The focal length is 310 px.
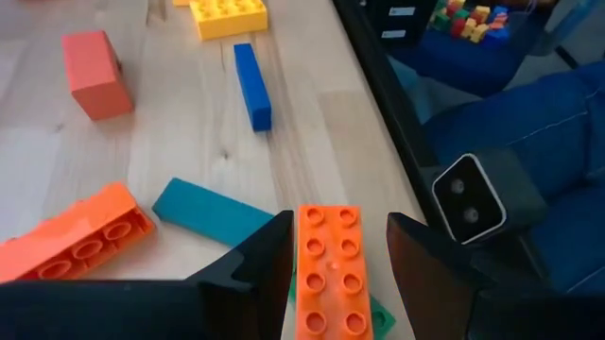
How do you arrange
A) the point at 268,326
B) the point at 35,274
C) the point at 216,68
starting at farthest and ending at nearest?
the point at 216,68
the point at 35,274
the point at 268,326

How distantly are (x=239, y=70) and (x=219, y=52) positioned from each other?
5.7 cm

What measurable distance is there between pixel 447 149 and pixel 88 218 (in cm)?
42.0

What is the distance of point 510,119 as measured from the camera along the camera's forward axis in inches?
17.26

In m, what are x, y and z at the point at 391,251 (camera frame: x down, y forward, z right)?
(0.026, 0.101, 0.028)

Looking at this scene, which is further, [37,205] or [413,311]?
[37,205]

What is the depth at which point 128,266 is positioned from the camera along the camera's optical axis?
171mm

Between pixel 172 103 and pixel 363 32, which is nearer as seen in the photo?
pixel 172 103

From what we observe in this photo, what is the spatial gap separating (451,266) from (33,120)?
27.9 cm

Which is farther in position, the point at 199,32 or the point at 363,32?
the point at 363,32

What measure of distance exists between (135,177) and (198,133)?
5.2cm

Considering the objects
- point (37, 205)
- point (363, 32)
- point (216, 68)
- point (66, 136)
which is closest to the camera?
point (37, 205)

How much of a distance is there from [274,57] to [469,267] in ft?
0.829

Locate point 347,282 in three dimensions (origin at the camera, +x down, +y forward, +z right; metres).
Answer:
(0.048, 0.133, 0.018)

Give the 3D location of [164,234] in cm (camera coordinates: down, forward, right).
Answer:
(3.7, 18.2, -8.4)

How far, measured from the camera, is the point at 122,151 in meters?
0.210

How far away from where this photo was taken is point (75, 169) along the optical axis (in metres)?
0.200

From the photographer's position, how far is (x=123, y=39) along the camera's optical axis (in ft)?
0.888

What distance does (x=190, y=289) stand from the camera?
3.5 centimetres

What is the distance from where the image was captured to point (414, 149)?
22.8cm

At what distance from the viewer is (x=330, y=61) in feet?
0.915

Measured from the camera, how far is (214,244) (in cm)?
18.2

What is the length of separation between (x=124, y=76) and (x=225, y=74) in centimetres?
8.1
